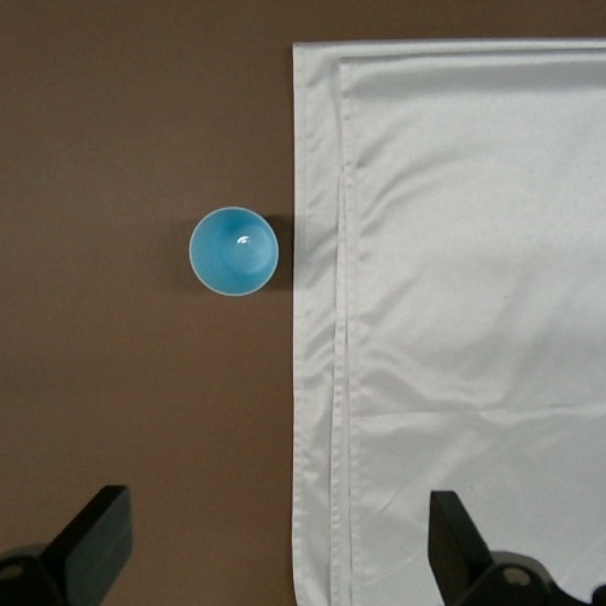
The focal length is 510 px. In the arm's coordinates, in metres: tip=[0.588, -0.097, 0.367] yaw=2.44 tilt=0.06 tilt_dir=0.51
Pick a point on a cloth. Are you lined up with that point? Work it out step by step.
Cloth: pixel (512, 207)
Going straight down, the gripper lands at: (311, 328)
Gap right in the picture ≈ 0.202 m
Gap up in the picture ≈ 0.120 m
Picture right, in the arm's axes = (cos(yaw), sin(yaw)) = (cos(2.44), sin(2.44)) = (-0.764, 0.645)
Picture up, in the arm's axes = (-sin(yaw), cos(yaw)) = (-0.645, -0.764)
Move = gap right * picture right + gap up * picture up = 0.202 * (-0.764, 0.645) + 0.120 * (-0.645, -0.764) = (-0.232, 0.039) m
New position = tip + move = (0.588, -0.097) + (-0.232, 0.039) = (0.356, -0.058) m
Length of the move = sqrt((-0.232)^2 + 0.039^2) = 0.235 m
Lined up (within 0.02 m)? 0.235 >= 0.02, so no
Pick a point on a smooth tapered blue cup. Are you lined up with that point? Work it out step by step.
Smooth tapered blue cup: pixel (234, 250)
Going straight down, the gripper lands at: (311, 328)
Gap right in the picture ≈ -0.075 m
Gap up in the picture ≈ 0.082 m
Picture right, in the arm's axes = (cos(yaw), sin(yaw)) = (cos(2.44), sin(2.44)) = (-0.764, 0.645)
Picture up, in the arm's axes = (-sin(yaw), cos(yaw)) = (-0.645, -0.764)
Move = gap right * picture right + gap up * picture up = -0.075 * (-0.764, 0.645) + 0.082 * (-0.645, -0.764) = (0.004, -0.111) m
New position = tip + move = (0.588, -0.097) + (0.004, -0.111) = (0.592, -0.208) m
Length of the move = sqrt(0.004^2 + (-0.111)^2) = 0.111 m
Lined up (within 0.02 m)? 0.111 >= 0.02, so no
